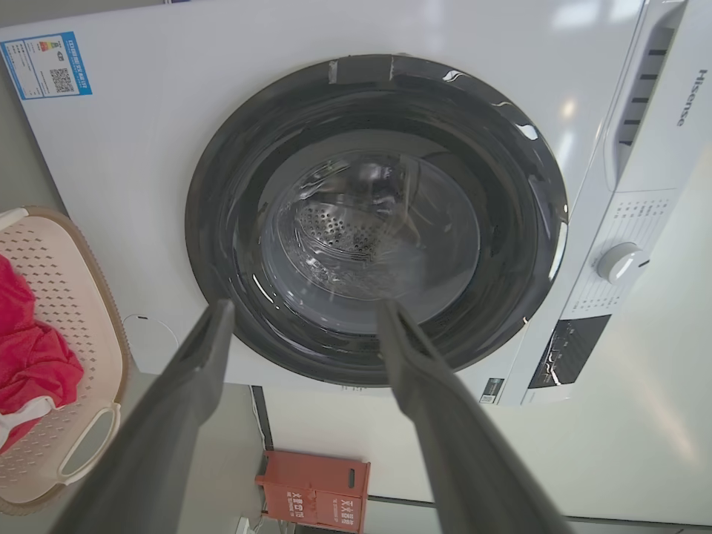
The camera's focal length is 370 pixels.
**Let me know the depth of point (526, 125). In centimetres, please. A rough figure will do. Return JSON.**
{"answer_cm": 41}

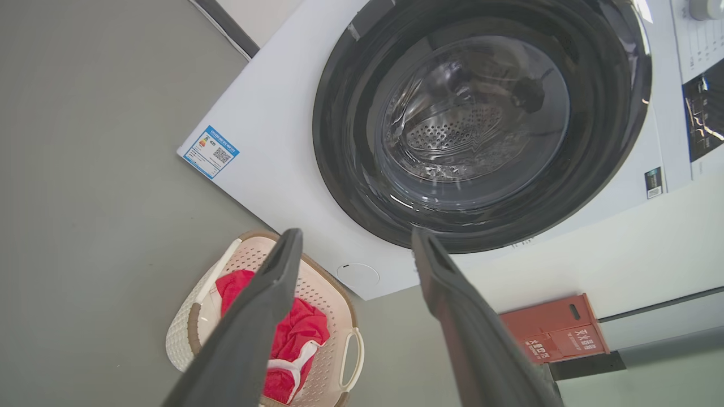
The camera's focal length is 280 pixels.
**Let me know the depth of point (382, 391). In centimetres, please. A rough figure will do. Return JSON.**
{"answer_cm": 71}

